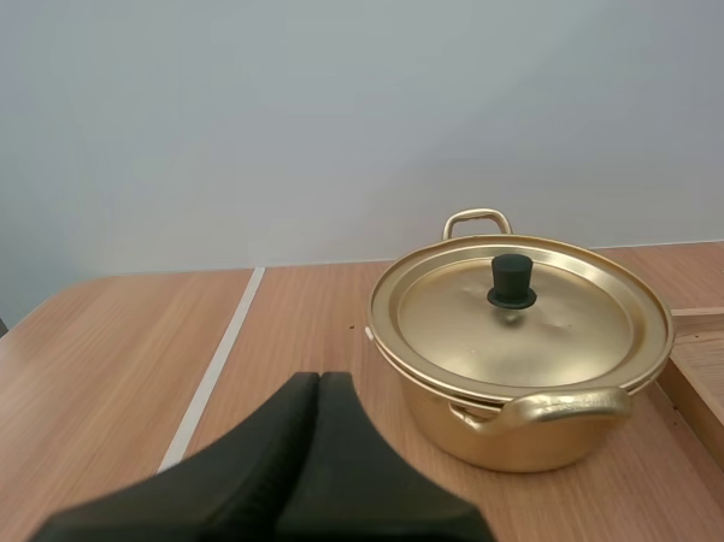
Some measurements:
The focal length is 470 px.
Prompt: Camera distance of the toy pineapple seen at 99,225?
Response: toy pineapple not found

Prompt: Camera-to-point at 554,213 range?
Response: 0.461 m

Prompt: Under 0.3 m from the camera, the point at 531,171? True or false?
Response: false

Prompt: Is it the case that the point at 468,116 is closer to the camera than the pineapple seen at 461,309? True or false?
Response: no pineapple in view

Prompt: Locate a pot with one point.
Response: 522,347

